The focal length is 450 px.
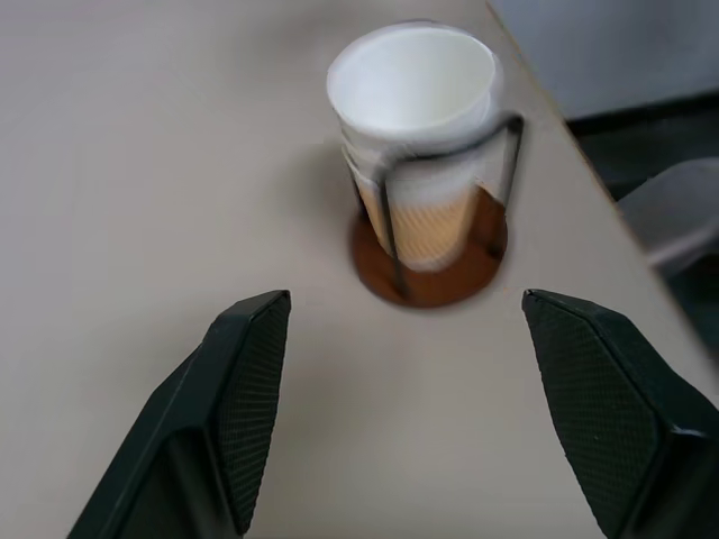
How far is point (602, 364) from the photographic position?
0.070 metres

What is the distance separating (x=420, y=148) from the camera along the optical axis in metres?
0.193

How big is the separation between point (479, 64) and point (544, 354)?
154 millimetres

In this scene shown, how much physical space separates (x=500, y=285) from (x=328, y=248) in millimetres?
115

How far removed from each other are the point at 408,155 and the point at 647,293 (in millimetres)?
176

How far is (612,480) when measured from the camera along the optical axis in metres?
0.069

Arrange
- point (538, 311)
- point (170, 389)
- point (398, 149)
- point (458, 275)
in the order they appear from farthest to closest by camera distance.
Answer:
1. point (458, 275)
2. point (398, 149)
3. point (538, 311)
4. point (170, 389)

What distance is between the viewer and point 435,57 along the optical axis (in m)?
0.213

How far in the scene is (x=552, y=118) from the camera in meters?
0.334

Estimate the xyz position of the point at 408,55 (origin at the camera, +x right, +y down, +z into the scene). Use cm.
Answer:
(2.4, -10.6, 21.7)

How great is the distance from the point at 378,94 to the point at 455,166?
5.5 cm

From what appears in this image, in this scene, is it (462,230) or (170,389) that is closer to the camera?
(170,389)

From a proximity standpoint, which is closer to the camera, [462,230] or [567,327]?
[567,327]

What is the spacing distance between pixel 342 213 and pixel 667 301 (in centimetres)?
21.0

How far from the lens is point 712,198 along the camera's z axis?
0.437 meters

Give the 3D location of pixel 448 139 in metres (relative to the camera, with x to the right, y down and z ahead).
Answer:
(0.038, -0.057, 0.191)

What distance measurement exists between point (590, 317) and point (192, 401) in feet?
0.219

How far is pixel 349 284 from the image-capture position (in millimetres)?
286

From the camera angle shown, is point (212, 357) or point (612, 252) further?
point (612, 252)

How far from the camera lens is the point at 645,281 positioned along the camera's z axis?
265 millimetres

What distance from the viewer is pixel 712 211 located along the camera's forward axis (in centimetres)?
44.0

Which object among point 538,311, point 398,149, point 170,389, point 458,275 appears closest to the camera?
point 170,389

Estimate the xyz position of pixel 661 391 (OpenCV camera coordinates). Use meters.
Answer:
(0.043, 0.017, 0.062)
